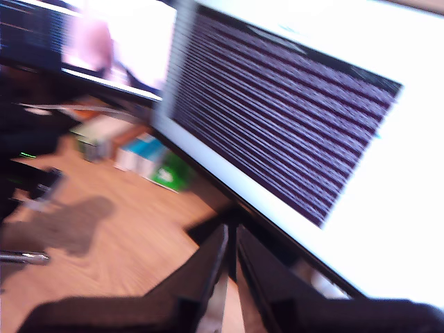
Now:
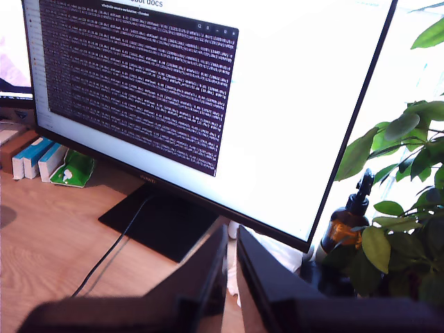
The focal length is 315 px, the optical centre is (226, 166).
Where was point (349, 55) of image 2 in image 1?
out of view
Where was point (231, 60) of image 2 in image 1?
[382, 113]
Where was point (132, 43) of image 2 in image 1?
[273, 74]
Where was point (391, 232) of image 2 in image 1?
out of view
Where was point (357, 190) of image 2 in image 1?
out of view
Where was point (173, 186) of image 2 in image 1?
[270, 223]
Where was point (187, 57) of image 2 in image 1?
[330, 99]
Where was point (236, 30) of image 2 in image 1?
[399, 85]
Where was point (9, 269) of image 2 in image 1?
[97, 258]
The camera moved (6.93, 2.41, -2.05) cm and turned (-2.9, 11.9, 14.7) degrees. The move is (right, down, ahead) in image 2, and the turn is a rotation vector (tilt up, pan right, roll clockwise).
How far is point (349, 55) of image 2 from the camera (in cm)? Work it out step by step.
In image 1: out of view, so can't triangulate
Estimated depth ≈ 33.6 cm
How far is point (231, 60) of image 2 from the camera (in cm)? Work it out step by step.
In image 1: (382, 113)
Lens distortion: small
With the camera's turn undone = (382, 113) rotated by (2.9, -11.9, -14.7) degrees = (290, 73)
Disparity in x = 290 − 231 = 59 px
Pixels from centre = 290 − 226 = 64 px
Depth = (focal length × move right − pixels from centre × move ahead) / disparity = (315 × 6.93 − 64 × (-2.05)) / 59 = (2182.95 − (-131.2)) / 59 = 2314.15 / 59 = 39.2 cm
